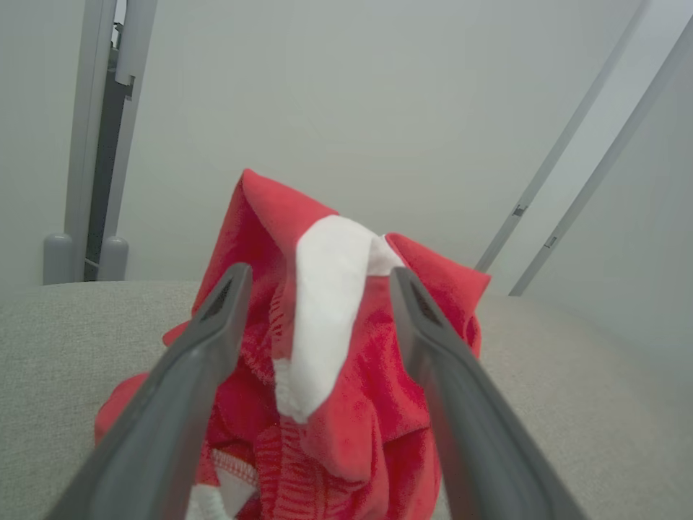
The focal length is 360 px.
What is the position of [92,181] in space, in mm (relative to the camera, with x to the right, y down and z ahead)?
(-388, -120, 508)

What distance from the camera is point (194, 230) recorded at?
0.638 metres

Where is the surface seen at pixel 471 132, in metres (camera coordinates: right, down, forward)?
(0.293, -0.300, 0.845)

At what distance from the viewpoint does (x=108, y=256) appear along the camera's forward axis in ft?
1.885

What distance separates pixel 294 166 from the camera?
0.665m

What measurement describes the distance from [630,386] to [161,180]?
2.613 feet

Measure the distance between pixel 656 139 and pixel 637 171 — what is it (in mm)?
83

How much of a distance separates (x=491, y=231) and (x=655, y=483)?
0.860 metres

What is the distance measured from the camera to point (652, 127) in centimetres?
90.2

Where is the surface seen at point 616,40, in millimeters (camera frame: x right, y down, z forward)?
(696, -566, 910)

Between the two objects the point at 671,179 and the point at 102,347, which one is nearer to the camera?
the point at 102,347

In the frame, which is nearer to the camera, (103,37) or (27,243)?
(103,37)

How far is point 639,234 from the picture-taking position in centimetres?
90.5

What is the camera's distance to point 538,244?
1.165 meters

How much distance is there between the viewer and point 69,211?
0.512m

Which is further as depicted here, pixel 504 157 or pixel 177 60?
pixel 504 157

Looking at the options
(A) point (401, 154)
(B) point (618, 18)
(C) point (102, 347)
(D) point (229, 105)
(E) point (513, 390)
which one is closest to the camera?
(C) point (102, 347)

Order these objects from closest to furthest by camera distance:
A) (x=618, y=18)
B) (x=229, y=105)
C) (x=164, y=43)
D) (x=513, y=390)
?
(x=513, y=390)
(x=164, y=43)
(x=229, y=105)
(x=618, y=18)

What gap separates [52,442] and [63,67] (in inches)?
18.15

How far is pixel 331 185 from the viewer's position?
73.2 centimetres

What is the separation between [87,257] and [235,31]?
438 millimetres

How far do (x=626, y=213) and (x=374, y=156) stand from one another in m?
0.704

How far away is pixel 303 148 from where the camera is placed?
0.653 meters
